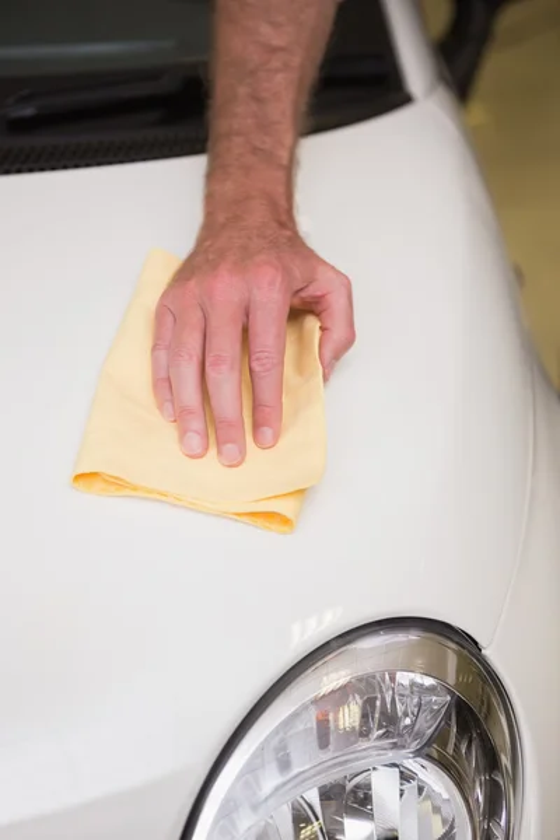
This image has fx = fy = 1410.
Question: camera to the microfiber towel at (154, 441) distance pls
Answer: Its depth is about 120 cm.

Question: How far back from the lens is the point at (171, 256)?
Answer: Its depth is about 131 cm.

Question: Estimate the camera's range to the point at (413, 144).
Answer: Estimated at 142 cm.

